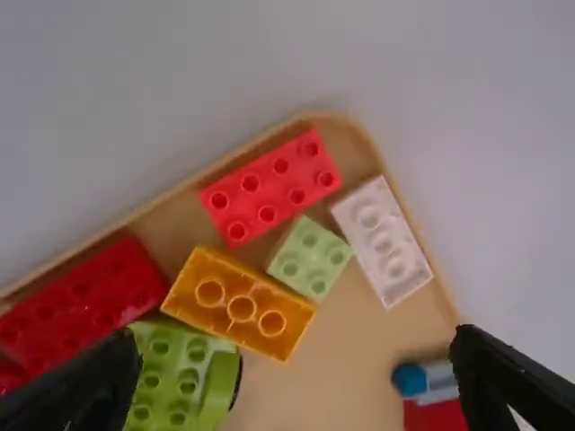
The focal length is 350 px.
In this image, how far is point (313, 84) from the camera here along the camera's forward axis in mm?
177

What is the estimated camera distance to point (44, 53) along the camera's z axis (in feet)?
0.495

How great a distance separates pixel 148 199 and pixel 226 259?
49mm

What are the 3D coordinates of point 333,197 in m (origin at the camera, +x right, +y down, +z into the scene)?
(0.020, -0.011, 0.181)

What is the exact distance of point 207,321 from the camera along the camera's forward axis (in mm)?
158

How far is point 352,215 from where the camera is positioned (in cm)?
17.6

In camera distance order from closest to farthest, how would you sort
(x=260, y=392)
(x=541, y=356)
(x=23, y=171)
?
1. (x=23, y=171)
2. (x=260, y=392)
3. (x=541, y=356)

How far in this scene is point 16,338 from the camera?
14.6 centimetres

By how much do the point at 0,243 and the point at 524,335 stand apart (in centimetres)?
30.3

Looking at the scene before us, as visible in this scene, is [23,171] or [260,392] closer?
[23,171]

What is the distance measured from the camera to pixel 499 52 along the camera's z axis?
0.198 m

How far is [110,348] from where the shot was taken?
0.080m

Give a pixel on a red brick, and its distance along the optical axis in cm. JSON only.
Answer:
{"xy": [270, 188], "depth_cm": 16.7}

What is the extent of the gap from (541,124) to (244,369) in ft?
0.741

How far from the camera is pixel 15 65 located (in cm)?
14.9

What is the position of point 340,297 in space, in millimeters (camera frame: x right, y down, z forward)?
(25, 44, 194)

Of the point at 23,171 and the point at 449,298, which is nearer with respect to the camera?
the point at 23,171

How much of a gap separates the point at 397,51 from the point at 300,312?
0.144 meters
